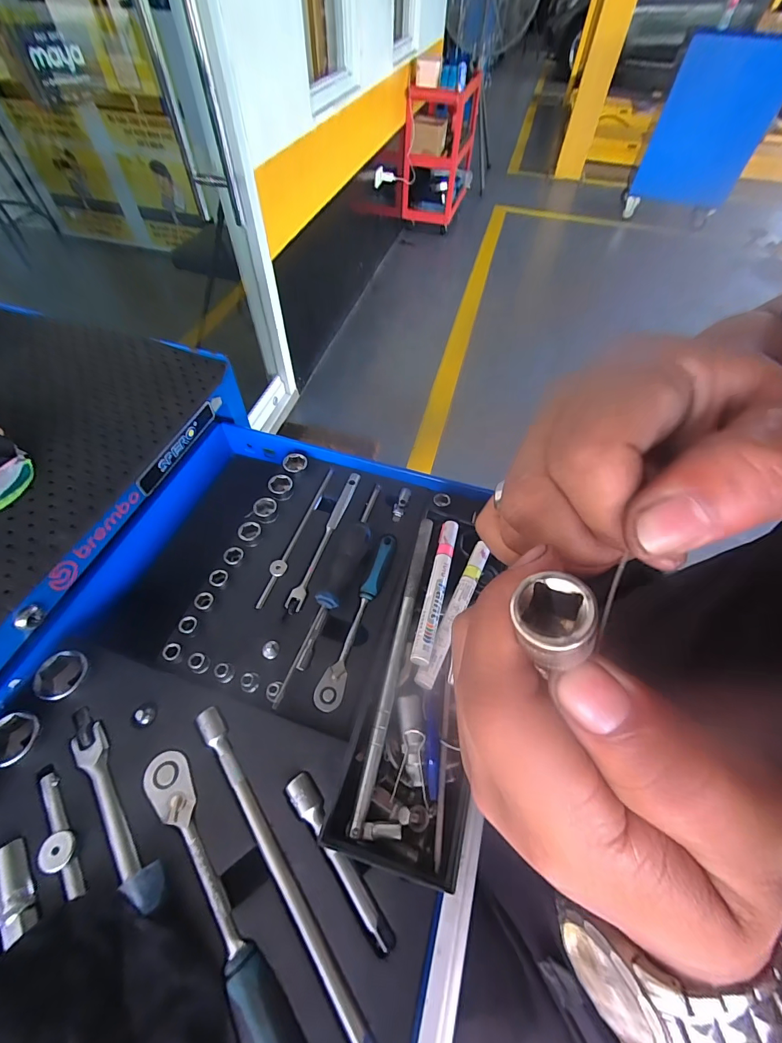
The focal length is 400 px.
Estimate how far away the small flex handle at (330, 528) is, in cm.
45.6
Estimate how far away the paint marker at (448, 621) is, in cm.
34.7
